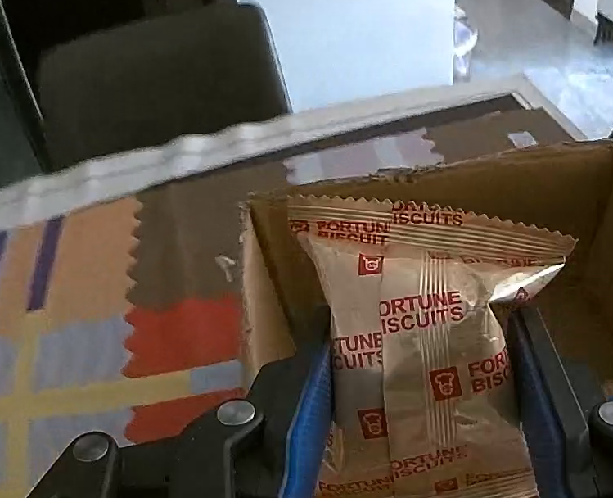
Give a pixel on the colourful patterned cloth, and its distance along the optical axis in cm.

[21, 372], 39 centimetres

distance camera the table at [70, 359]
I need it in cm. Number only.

39

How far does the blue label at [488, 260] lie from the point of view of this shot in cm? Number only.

Not in the image

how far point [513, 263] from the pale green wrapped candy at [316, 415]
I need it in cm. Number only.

Not visible

